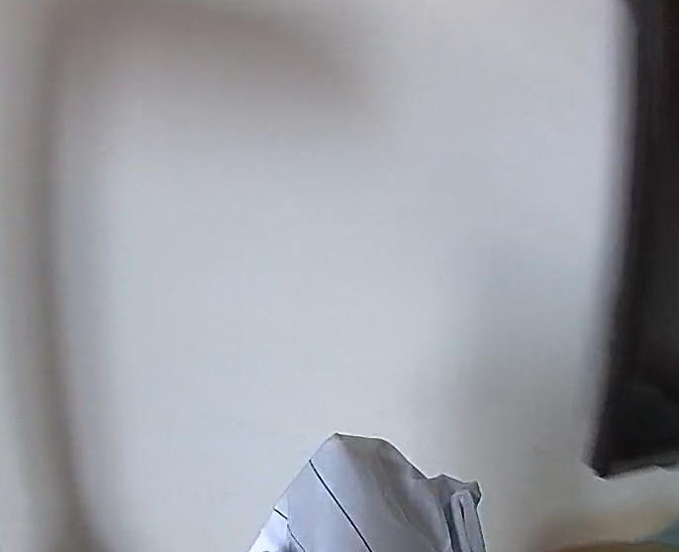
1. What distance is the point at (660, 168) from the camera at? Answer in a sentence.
The camera's distance to the point at (660, 168) comes out to 26.4 centimetres.
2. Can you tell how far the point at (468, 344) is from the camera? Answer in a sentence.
The range from the camera to the point at (468, 344) is 36.3 centimetres.
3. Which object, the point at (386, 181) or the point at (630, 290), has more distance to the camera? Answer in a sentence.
Of the point at (386, 181) and the point at (630, 290), the more distant from the viewpoint is the point at (386, 181).
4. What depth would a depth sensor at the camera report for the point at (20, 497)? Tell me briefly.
The camera depth at the point at (20, 497) is 28.5 centimetres.
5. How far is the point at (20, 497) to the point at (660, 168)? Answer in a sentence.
Going straight from the point at (20, 497) to the point at (660, 168) covers 37.2 centimetres.
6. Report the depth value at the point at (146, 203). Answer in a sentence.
The point at (146, 203) lies at roughly 28.7 centimetres from the camera.
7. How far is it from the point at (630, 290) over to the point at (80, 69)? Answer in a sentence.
In the real scene, the point at (630, 290) and the point at (80, 69) are separated by 28.4 centimetres, point to point.
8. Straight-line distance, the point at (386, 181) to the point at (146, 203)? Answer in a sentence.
The real-world distance between the point at (386, 181) and the point at (146, 203) is approximately 12.4 centimetres.
